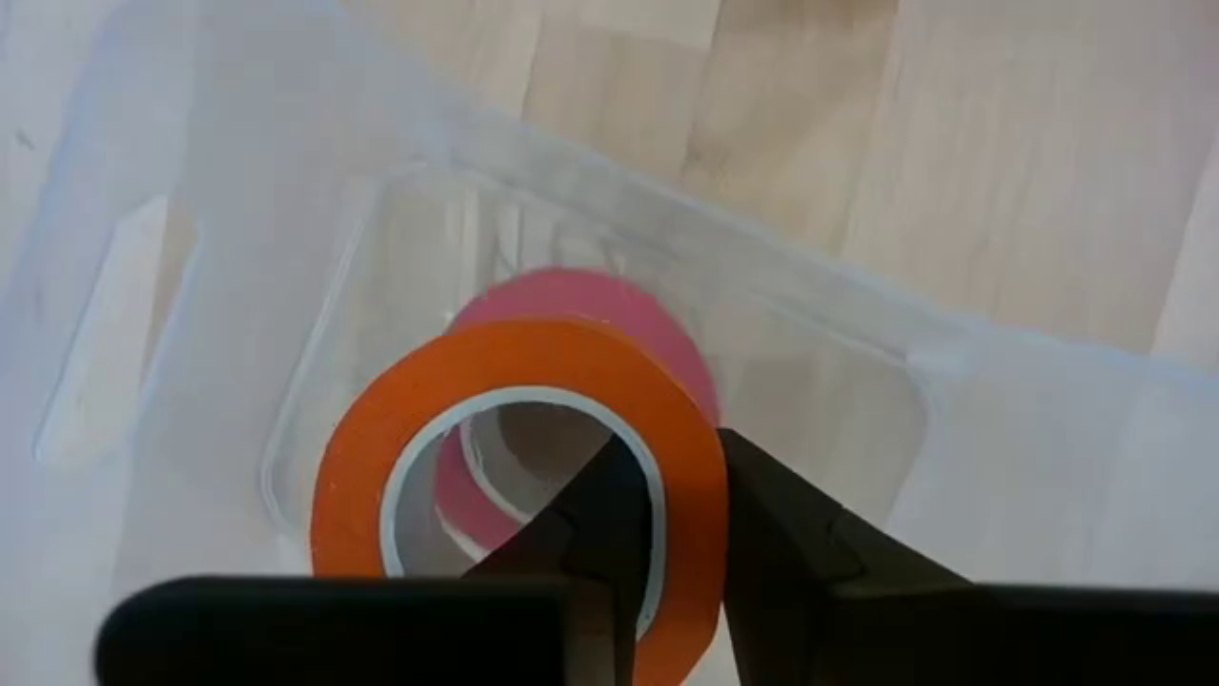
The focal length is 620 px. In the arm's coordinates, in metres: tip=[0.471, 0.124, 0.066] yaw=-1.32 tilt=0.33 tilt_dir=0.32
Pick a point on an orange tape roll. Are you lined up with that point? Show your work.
Orange tape roll: pixel (557, 361)
Spot straight below the gripper: (672, 457)
Gap right in the image ≈ -0.017 m
Gap up in the image ≈ 0.018 m
Image right, in the arm's axes = (cos(yaw), sin(yaw)) = (cos(-1.32), sin(-1.32)) = (0.248, -0.969)
Image up, in the arm's axes = (-sin(yaw), cos(yaw)) = (0.969, 0.248)
Move = gap right * image right + gap up * image up = -0.017 * (0.248, -0.969) + 0.018 * (0.969, 0.248) = (0.013, 0.021) m
Target = tip + move = (0.471, 0.124) + (0.013, 0.021) = (0.484, 0.145) m
Distance to move = sqrt(0.013^2 + 0.021^2) = 0.025 m
Lined up (within 0.02 m)? 0.025 >= 0.02, so no
